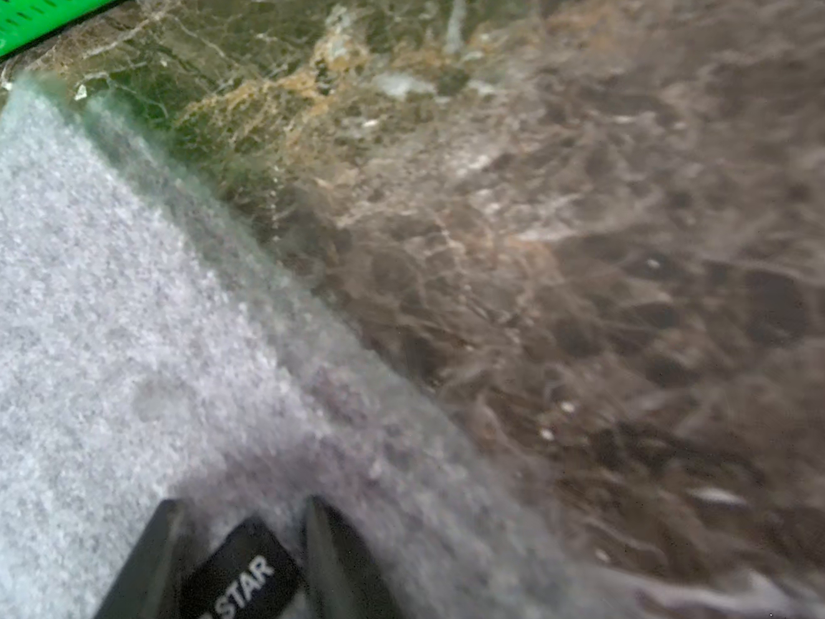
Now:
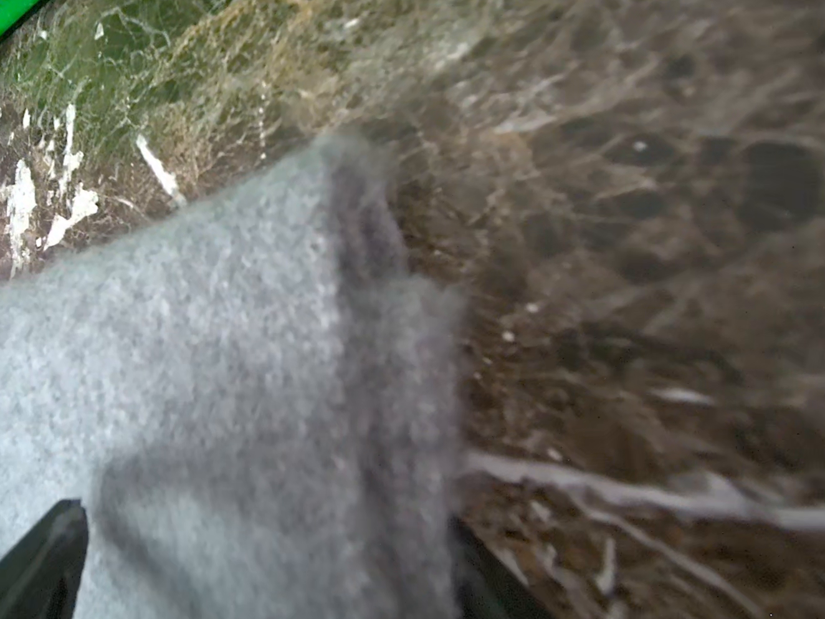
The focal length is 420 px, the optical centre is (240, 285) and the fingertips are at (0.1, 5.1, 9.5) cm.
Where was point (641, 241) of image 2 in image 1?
[664, 349]
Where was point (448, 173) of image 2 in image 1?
[476, 272]
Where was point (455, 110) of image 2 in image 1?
[479, 215]
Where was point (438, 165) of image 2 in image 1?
[465, 264]
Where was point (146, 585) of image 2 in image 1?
out of view
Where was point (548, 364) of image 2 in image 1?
[588, 463]
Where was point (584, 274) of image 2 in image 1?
[615, 376]
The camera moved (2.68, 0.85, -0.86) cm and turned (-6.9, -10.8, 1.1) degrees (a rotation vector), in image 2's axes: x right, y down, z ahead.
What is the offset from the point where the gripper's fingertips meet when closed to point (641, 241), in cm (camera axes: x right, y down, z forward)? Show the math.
In image 1: (664, 349)
Lens distortion: small
Corrected for the turn = (664, 349) rotated by (6.9, 10.8, -1.1) degrees = (858, 297)
Disparity in x = 858 - 641 = 217 px
Pixels from centre = 858 - 240 = 618 px
Depth = (focal length * move right - pixels from centre * move ahead) / disparity = (420 * 2.68 - 618 * (-0.86)) / 217 = (1125.6 - (-531.48)) / 217 = 1657.08 / 217 = 7.6 cm
Right of the camera = (x - centre x) * depth / focal length = (641 - 240) * 7.6 / 420 = 7.3 cm
Down from the camera = (y - centre y) * depth / focal length = (241 - 285) * 7.6 / 420 = -0.8 cm
From the fingertips = (right, down, depth) - fingertips = (7.3, -0.8, 7.6) - (0.1, 5.1, 9.5) = (7.2, -5.9, -1.9) cm
Between the fingers? no
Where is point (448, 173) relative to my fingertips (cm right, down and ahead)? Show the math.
In image 1: (476, 272)
Lens distortion: small
Corrected for the turn = (476, 272) rotated by (6.9, 10.8, -1.1) degrees = (597, 209)
Disparity in x = 597 - 448 = 149 px
Pixels from centre = 597 - 240 = 357 px
Depth = (focal length * move right - pixels from centre * move ahead) / disparity = (420 * 2.68 - 357 * (-0.86)) / 149 = (1125.6 - (-307.02)) / 149 = 1432.62 / 149 = 9.6 cm
Right of the camera: about 4.8 cm
Down from the camera: about -2.4 cm
From the fingertips = (right, down, depth) - fingertips = (4.8, -2.4, 9.6) - (0.1, 5.1, 9.5) = (4.7, -7.5, 0.1) cm
Between the fingers? no
